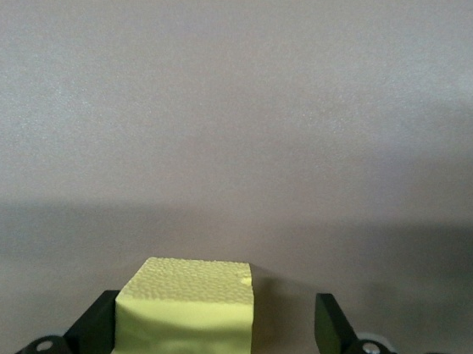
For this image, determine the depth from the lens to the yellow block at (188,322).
5.2 in from the camera.
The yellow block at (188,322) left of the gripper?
yes
